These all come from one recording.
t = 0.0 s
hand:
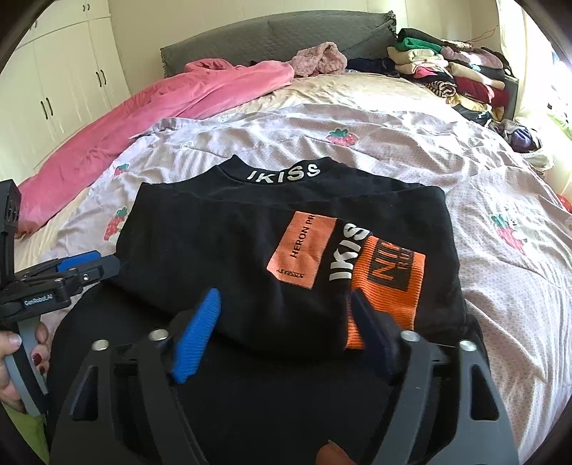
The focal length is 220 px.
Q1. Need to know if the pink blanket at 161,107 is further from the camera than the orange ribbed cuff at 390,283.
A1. Yes

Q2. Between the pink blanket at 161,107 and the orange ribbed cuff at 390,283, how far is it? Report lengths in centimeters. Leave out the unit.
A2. 85.5

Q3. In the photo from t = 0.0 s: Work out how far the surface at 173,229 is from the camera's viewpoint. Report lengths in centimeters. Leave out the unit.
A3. 20.5

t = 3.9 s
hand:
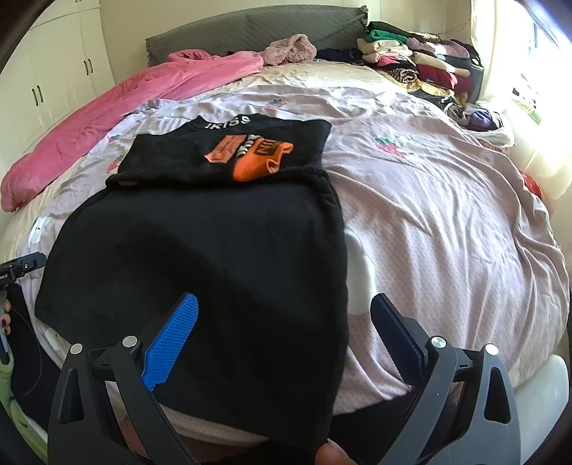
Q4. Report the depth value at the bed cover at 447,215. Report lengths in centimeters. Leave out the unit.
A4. 20.6

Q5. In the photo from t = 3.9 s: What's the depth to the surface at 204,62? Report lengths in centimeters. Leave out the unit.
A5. 81.9

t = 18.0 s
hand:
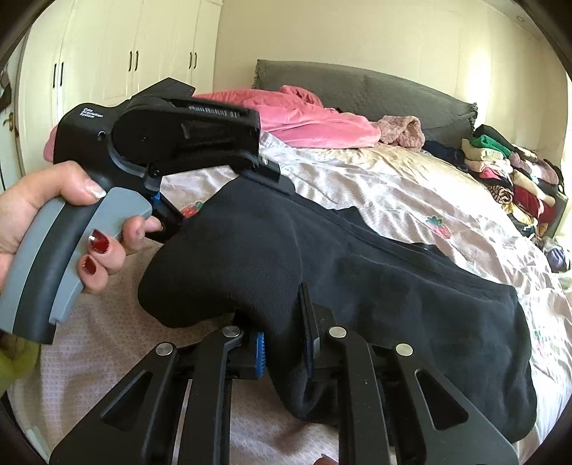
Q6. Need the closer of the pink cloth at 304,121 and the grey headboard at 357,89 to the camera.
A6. pink cloth

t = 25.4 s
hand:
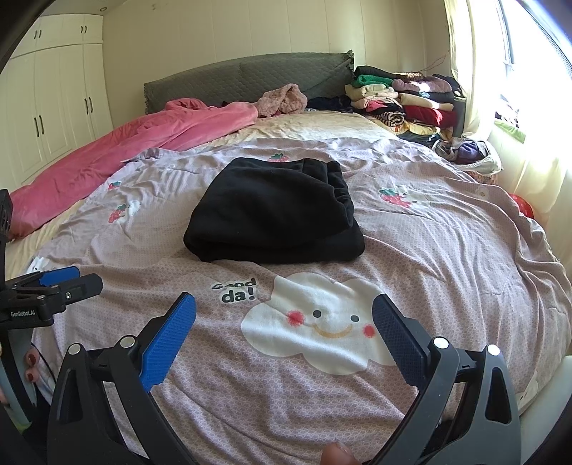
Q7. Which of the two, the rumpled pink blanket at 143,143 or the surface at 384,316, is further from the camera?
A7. rumpled pink blanket at 143,143

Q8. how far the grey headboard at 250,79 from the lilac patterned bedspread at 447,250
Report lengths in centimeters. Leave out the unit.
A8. 211.4

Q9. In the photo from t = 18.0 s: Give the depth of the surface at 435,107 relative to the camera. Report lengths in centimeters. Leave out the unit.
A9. 127.7

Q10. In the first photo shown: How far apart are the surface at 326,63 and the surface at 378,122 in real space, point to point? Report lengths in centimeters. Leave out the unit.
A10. 118.3

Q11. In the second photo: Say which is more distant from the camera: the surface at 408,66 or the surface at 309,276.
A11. surface at 408,66

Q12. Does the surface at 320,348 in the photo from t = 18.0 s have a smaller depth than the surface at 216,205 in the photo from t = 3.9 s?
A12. Yes

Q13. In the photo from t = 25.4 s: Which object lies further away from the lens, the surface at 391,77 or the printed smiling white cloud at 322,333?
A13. surface at 391,77

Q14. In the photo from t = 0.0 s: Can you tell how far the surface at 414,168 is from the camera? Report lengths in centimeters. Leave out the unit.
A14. 25.9

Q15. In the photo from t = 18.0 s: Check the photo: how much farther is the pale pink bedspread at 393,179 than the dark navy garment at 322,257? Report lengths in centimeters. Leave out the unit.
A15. 28.1

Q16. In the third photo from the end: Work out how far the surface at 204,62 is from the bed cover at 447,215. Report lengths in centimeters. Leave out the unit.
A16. 122.6

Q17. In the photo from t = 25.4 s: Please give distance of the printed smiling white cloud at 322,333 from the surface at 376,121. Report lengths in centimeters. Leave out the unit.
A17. 163.9

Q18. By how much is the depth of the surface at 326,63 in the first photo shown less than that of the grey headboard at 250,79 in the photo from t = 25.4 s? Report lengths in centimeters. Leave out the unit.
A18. 53.3

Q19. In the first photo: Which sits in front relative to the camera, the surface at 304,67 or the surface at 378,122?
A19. surface at 378,122

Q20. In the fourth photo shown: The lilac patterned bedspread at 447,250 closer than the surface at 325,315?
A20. No

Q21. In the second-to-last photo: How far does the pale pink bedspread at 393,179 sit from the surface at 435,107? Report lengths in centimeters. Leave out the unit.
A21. 157.5

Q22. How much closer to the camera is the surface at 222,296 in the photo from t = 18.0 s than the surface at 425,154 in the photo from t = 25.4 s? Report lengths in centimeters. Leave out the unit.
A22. 43.1

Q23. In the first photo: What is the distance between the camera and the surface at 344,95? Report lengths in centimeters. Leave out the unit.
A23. 64.1

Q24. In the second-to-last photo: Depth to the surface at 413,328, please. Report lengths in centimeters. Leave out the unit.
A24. 13.9

